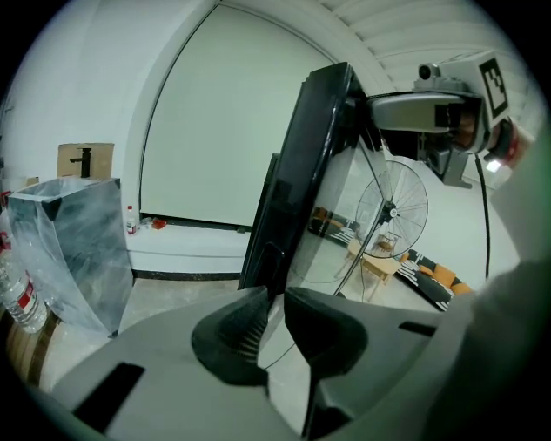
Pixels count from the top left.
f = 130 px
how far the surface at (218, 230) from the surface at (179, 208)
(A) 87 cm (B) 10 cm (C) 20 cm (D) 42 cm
D

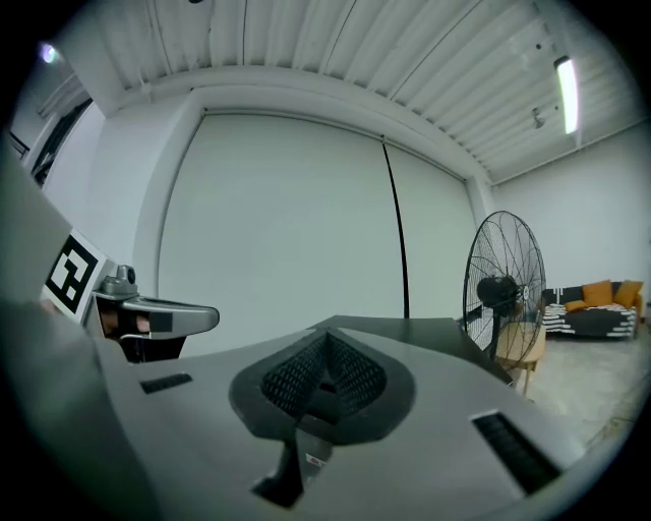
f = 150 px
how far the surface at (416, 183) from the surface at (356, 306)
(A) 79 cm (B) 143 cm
B

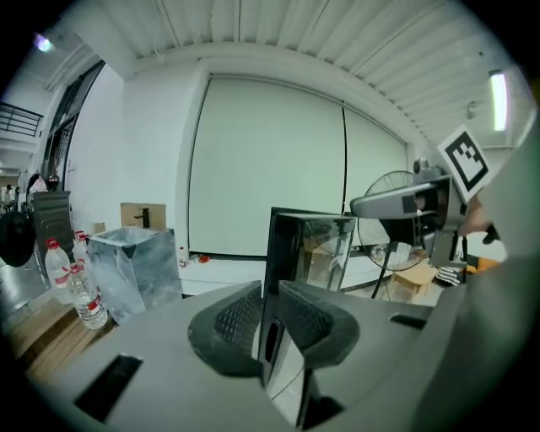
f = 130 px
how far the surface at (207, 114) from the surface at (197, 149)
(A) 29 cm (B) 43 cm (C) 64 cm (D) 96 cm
B

